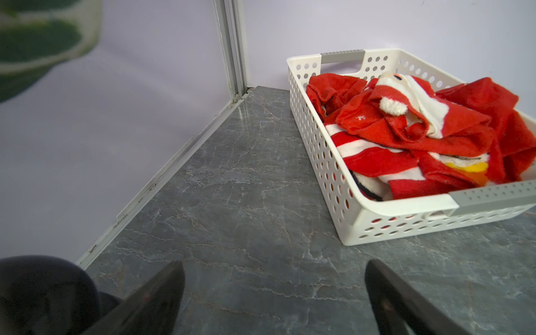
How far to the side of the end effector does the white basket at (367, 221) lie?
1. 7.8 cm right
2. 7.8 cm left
1
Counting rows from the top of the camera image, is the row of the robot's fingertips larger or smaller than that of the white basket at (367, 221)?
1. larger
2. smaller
1
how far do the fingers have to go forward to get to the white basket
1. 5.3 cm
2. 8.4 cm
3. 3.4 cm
1
